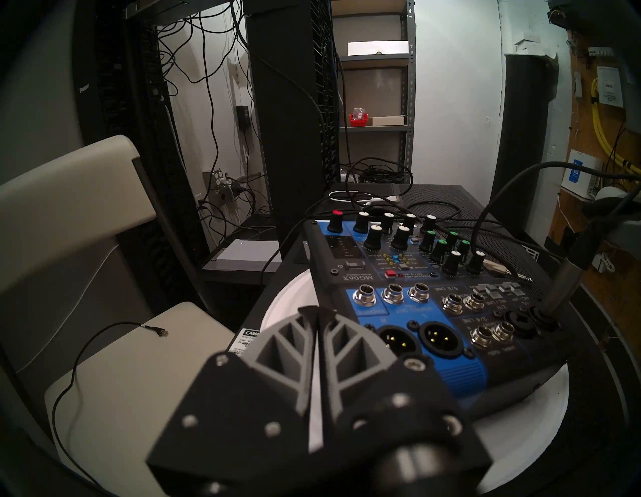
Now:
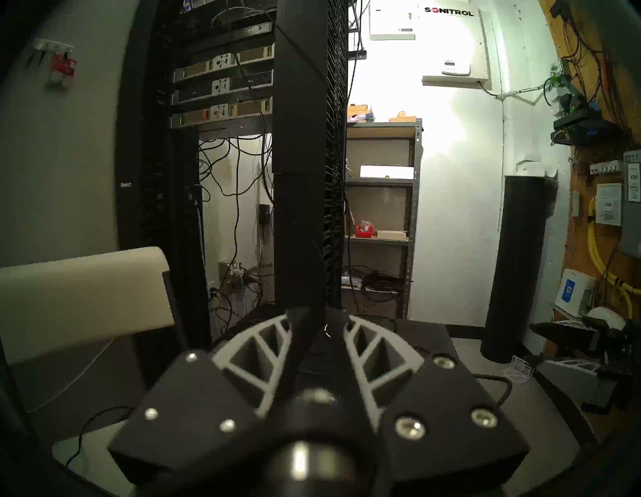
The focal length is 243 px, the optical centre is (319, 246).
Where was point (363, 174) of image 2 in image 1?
[351, 53]
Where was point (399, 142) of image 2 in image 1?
[389, 18]
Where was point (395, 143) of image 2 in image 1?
[384, 19]
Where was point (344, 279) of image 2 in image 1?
[341, 175]
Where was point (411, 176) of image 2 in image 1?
[406, 51]
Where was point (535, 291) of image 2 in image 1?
[538, 177]
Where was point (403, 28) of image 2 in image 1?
out of view
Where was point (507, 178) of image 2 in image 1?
[507, 58]
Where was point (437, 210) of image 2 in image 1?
[435, 92]
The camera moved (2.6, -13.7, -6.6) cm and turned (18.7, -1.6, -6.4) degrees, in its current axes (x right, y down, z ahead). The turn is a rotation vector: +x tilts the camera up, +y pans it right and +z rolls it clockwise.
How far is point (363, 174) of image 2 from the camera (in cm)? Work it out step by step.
Same point in image 1: (351, 53)
Lens distortion: too large to triangulate
Depth ≈ 157.7 cm
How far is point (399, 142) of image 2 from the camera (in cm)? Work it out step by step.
Same point in image 1: (389, 18)
Lens distortion: too large to triangulate
Depth ≈ 170.6 cm
